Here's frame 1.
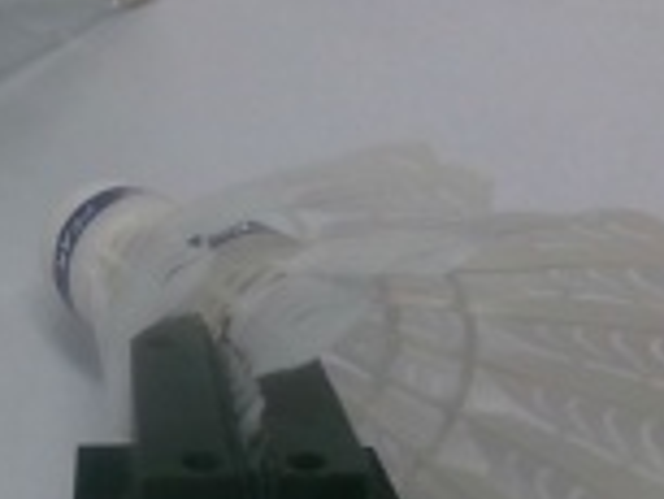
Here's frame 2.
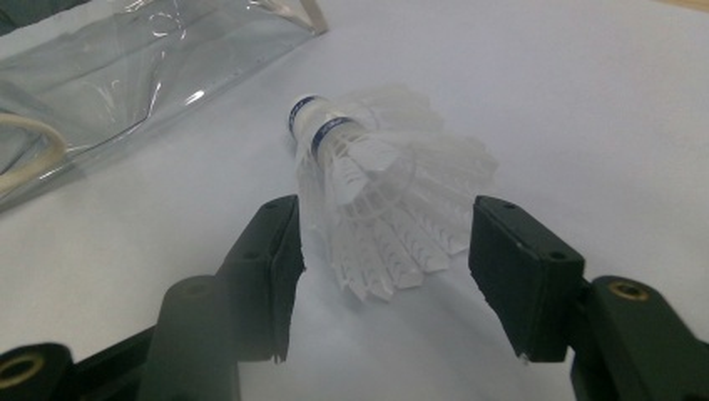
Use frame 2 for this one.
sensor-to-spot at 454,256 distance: 14.0 centimetres
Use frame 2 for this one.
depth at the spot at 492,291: 8.7 centimetres
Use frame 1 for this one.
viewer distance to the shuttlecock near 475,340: 13.5 centimetres
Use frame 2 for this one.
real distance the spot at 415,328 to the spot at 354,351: 2.2 centimetres
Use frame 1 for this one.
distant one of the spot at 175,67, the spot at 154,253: the spot at 175,67
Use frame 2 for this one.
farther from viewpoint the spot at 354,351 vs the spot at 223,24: the spot at 223,24
